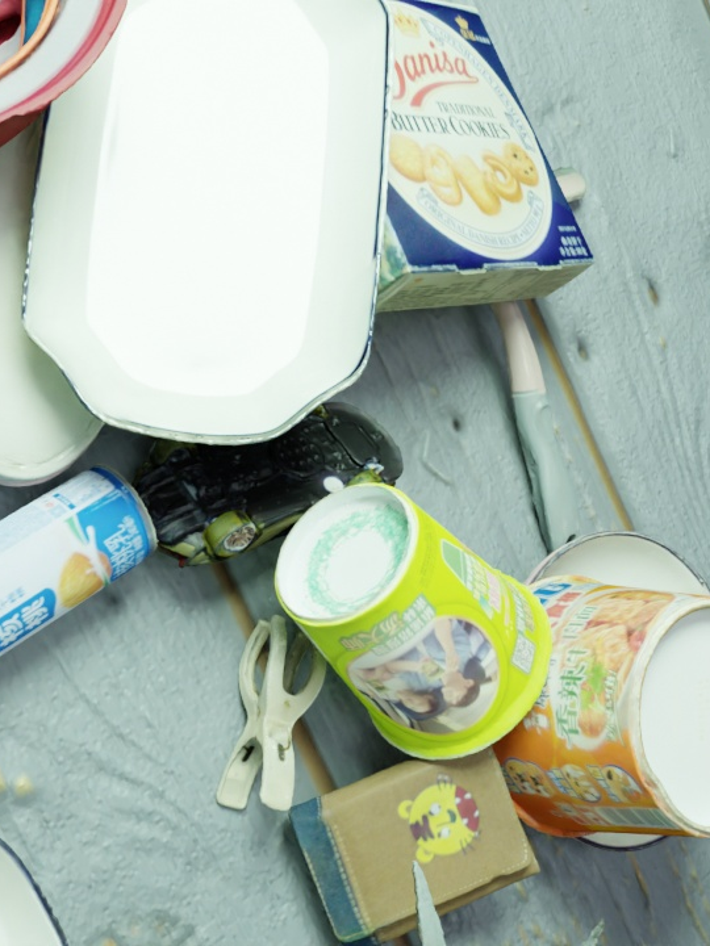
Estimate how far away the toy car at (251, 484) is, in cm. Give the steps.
Edges: (146, 510), (400, 452)
True span ≈ 13.7 cm
Span in the image = √((400 - 146)² + (510 - 452)²) = 261 px
Focal length ≈ 1210 px
Distance = focal length · true span / span in the image = 1210 · 13.7 / 261 = 63.5 cm
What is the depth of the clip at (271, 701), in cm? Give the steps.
Edges: (284, 617), (235, 810)
True span ≈ 10.4 cm
Span in the image = √((284 - 235)² + (810 - 617)²) = 199 px
Distance = focal length · true span / span in the image = 1210 · 10.4 / 199 = 63.2 cm
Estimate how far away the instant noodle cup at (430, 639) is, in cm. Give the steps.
Edges: (325, 495), (509, 732)
True span ≈ 15.2 cm
Span in the image = √((509 - 325)² + (732 - 495)²) = 300 px
Distance = focal length · true span / span in the image = 1210 · 15.2 / 300 = 61.3 cm
